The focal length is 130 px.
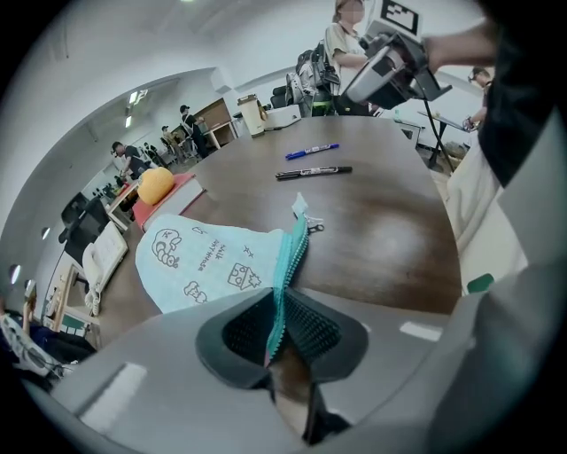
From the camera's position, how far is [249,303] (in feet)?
0.258

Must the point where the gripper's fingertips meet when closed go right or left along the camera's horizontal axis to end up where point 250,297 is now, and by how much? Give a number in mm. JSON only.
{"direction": "left", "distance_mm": 29}

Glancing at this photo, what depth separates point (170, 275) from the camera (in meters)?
0.113

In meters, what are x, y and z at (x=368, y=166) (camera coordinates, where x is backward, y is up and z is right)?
(-0.216, 0.111, 0.170)

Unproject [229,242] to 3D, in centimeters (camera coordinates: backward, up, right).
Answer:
(-14.1, -2.0, -5.6)

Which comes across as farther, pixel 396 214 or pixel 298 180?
pixel 298 180

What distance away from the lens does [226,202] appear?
0.798 ft

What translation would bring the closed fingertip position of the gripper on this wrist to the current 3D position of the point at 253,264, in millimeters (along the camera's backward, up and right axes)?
(-18, 13, -34)

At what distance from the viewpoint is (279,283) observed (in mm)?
114

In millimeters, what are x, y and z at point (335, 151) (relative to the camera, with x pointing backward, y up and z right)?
(-283, 175, 133)

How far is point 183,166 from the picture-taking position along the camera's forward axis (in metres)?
3.597

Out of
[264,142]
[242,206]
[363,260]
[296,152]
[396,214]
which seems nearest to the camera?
[363,260]

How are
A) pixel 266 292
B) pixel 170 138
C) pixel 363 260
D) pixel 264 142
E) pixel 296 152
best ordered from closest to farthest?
1. pixel 266 292
2. pixel 363 260
3. pixel 296 152
4. pixel 264 142
5. pixel 170 138

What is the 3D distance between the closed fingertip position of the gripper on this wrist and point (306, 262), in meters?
0.033

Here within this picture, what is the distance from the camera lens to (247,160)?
0.364 m

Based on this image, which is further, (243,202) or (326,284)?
(243,202)

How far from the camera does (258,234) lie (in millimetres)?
155

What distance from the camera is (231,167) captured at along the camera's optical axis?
0.365 metres

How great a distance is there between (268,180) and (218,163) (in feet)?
0.965

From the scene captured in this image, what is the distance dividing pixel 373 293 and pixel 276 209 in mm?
156

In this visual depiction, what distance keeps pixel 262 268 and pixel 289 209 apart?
95 millimetres

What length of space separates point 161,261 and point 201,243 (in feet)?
0.170

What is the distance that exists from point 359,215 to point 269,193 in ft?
0.474

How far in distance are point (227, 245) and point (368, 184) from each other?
0.221 m

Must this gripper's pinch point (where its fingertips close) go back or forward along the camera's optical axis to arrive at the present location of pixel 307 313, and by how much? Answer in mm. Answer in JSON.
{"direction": "back", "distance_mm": 36}

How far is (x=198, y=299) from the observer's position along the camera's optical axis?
0.358 ft
